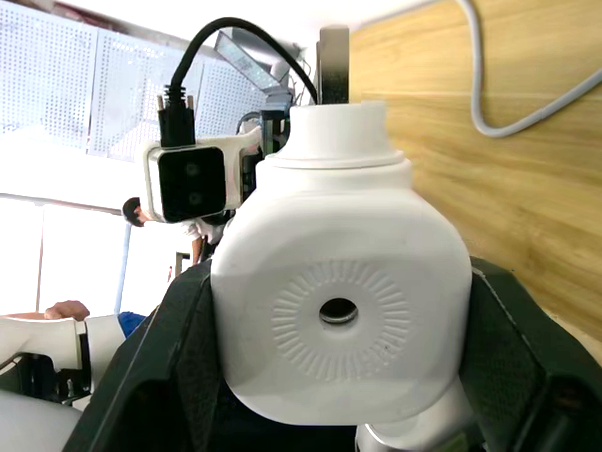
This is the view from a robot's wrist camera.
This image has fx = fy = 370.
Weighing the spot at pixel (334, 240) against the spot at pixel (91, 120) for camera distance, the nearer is the spot at pixel (334, 240).
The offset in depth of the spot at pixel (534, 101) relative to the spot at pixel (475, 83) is -55 millimeters.
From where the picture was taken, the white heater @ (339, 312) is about 84 millimeters away.
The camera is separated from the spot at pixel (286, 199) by 76 millimeters.
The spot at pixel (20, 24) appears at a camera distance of 1111 millimeters.
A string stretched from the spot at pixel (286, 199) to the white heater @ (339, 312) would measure 29 millimeters.
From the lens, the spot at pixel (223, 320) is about 80 millimeters away.
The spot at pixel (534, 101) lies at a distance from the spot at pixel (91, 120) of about 1352 millimeters.
